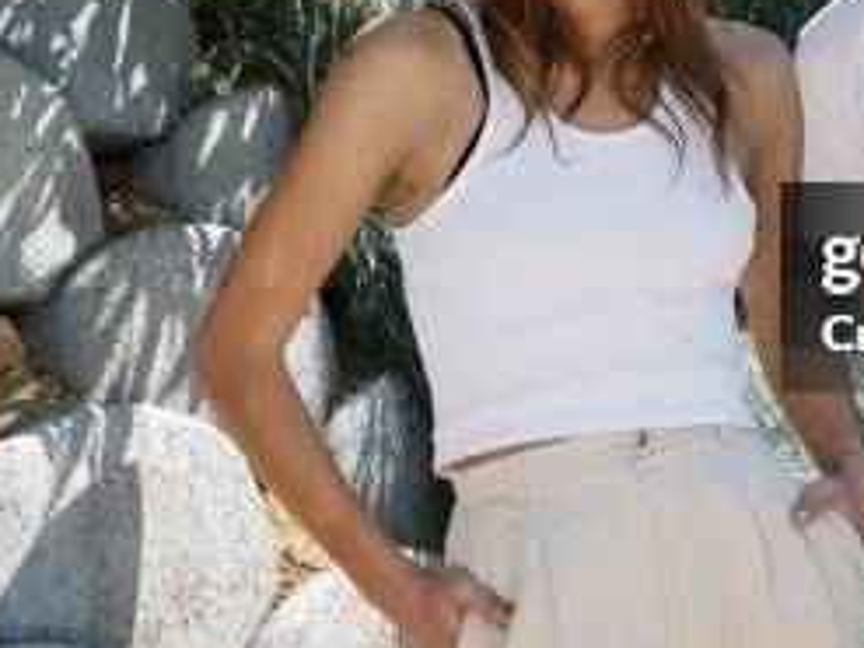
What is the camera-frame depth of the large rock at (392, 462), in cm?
380.5
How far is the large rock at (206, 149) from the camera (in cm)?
379.7
